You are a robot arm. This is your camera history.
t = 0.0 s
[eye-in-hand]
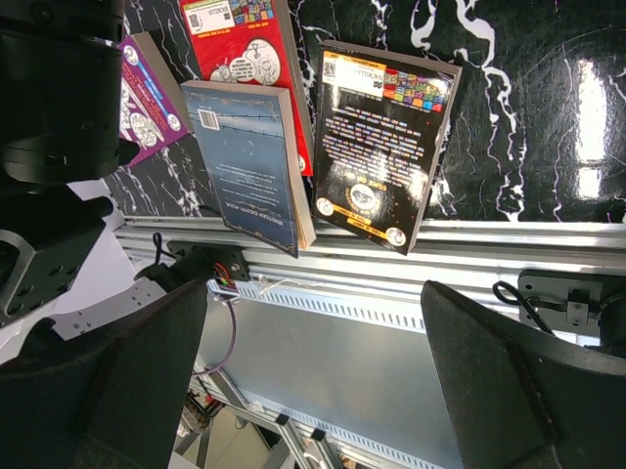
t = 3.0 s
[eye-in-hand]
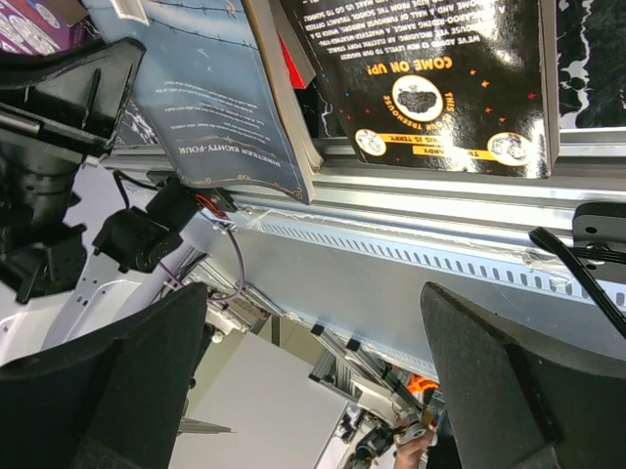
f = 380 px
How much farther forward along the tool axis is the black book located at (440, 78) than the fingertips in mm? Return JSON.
{"estimate_mm": 103}

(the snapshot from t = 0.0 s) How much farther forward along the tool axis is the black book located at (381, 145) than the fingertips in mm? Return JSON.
{"estimate_mm": 226}

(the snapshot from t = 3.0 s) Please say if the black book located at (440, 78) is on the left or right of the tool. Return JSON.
{"estimate": "right"}

